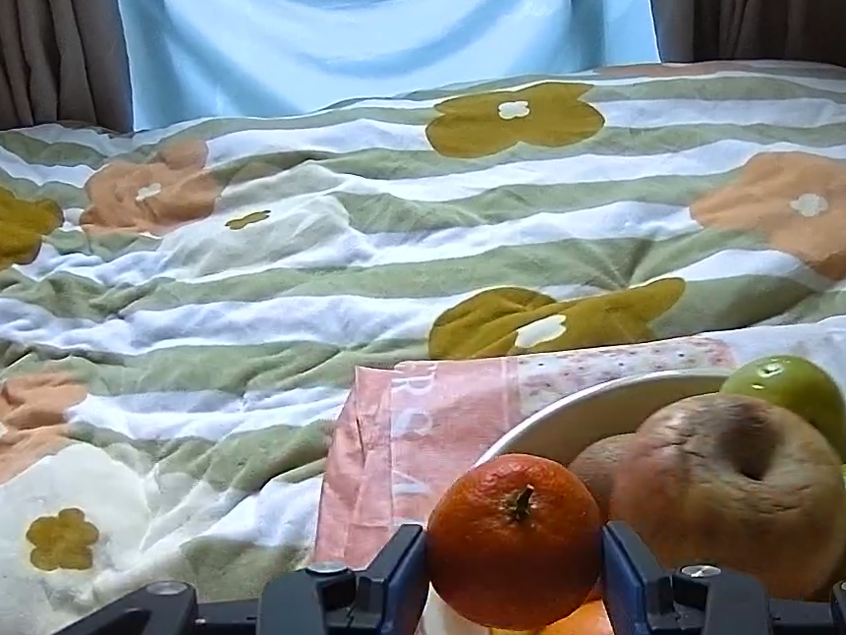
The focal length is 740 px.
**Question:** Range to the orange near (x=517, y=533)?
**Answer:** approx. 13.5 cm

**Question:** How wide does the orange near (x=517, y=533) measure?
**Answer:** approx. 3.3 cm

